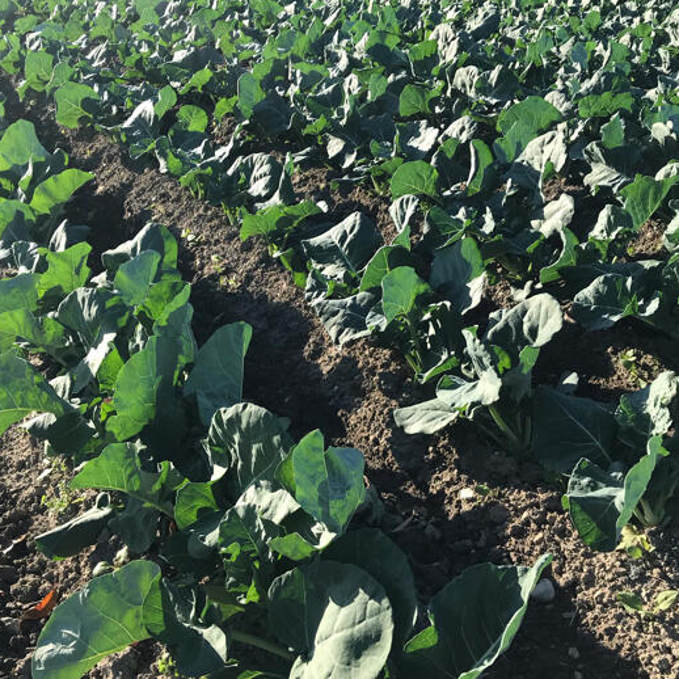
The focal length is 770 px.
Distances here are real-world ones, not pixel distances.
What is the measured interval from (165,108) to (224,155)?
0.73 meters

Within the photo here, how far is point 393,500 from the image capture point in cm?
255

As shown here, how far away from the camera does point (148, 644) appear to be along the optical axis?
89.1 inches

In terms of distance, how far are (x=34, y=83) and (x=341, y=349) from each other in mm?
4408

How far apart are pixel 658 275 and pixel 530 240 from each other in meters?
0.52

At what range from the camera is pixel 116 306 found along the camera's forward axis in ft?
9.12

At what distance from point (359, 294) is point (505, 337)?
2.01 ft

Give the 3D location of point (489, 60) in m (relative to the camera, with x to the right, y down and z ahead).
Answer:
(0.97, -1.80, 5.05)

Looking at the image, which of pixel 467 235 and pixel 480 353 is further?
pixel 467 235

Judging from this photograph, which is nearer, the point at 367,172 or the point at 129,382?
the point at 129,382

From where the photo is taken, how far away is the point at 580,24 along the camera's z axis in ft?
20.2

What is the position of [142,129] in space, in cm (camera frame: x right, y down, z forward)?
(-121, -129, 468)

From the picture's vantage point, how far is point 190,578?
2.13 meters

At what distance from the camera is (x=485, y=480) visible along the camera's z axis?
249cm

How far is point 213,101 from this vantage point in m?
5.59

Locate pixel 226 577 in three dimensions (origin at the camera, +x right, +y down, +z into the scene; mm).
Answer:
(-326, 684, 2208)

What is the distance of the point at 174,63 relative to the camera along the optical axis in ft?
18.8

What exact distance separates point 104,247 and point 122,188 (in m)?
0.60

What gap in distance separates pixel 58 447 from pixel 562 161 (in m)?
2.27

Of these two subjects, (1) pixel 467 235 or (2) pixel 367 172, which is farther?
(2) pixel 367 172

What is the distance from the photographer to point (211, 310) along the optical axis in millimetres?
3701

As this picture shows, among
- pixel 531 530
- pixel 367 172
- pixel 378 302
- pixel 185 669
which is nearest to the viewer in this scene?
pixel 185 669

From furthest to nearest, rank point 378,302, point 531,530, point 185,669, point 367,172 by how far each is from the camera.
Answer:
point 367,172, point 378,302, point 531,530, point 185,669
